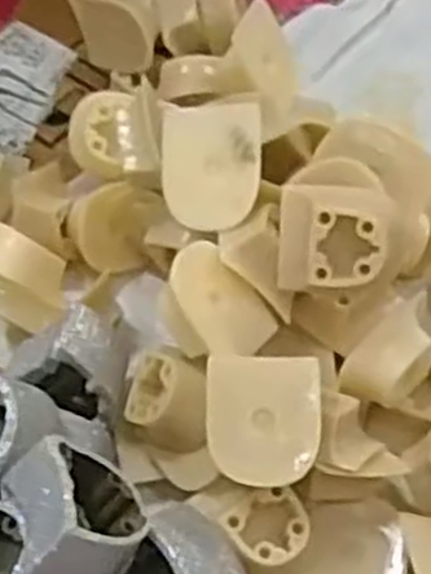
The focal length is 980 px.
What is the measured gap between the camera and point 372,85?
0.56 metres

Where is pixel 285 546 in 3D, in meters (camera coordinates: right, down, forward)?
(0.027, 0.098, 0.363)

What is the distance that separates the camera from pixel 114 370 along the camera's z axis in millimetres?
434

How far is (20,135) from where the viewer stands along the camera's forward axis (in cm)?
54.2

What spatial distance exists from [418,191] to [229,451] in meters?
0.13

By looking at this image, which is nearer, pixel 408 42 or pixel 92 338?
pixel 92 338

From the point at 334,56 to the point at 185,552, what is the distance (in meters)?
0.33

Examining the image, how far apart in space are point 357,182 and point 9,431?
6.49 inches

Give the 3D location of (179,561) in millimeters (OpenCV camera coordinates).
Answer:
(-13, 99, 345)

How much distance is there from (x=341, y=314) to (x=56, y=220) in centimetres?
14.6

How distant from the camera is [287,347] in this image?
1.337ft

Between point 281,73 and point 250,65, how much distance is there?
2.4 centimetres

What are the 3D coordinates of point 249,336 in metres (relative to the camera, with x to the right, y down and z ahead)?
(0.014, 0.020, 0.395)

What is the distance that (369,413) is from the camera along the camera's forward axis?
437 millimetres

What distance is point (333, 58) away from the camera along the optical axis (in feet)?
1.88

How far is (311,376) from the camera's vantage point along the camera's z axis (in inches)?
14.49

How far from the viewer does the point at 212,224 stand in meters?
0.41

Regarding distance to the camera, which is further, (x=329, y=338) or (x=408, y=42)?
(x=408, y=42)

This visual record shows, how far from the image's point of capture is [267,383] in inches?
14.43

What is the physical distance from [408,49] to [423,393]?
233 millimetres

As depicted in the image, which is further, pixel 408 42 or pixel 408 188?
pixel 408 42
